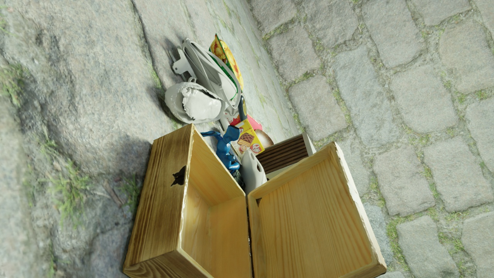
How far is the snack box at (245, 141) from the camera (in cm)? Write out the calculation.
Endpoints: (238, 122), (257, 155)
Actual size: about 11.8 cm
Size in pixels = sqrt((257 - 238)^2 + (155 - 122)^2) = 38 px
Focal length: about 350 px
Distance from the camera = focal length * actual size / size in pixels = 350 * 11.8 / 38 = 108.7 cm
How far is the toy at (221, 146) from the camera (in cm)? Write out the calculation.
Endpoints: (202, 132), (232, 173)
Actual size: about 13.5 cm
Size in pixels = sqrt((232 - 202)^2 + (173 - 132)^2) = 51 px
Distance from the camera = focal length * actual size / size in pixels = 350 * 13.5 / 51 = 92.6 cm
